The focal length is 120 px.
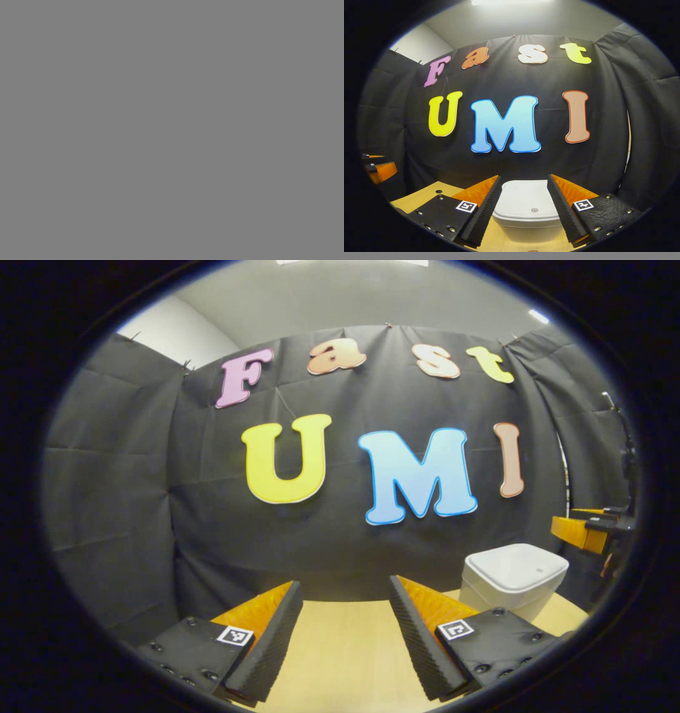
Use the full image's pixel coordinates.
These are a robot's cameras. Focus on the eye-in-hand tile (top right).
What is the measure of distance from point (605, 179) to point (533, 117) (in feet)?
2.042

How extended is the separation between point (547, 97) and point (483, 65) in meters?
0.472

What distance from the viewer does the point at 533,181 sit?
314 millimetres

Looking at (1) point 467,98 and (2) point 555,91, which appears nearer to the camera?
(2) point 555,91

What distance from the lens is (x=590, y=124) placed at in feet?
1.576

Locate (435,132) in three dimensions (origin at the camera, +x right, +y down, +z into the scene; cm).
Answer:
(-50.0, 4.7, 60.2)

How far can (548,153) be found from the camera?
0.505 meters

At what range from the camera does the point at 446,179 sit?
0.621m

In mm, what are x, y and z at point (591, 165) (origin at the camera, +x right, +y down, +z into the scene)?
(441, 250, 474)

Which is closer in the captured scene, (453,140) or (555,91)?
(555,91)

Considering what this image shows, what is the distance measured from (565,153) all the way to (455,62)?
1010 millimetres

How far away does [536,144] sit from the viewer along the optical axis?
1.643 feet

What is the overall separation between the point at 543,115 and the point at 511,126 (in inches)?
6.49

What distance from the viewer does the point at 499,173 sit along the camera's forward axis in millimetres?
544

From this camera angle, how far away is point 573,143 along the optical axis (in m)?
0.490

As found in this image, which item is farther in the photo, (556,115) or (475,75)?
(475,75)

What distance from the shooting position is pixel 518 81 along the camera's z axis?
55.1 cm
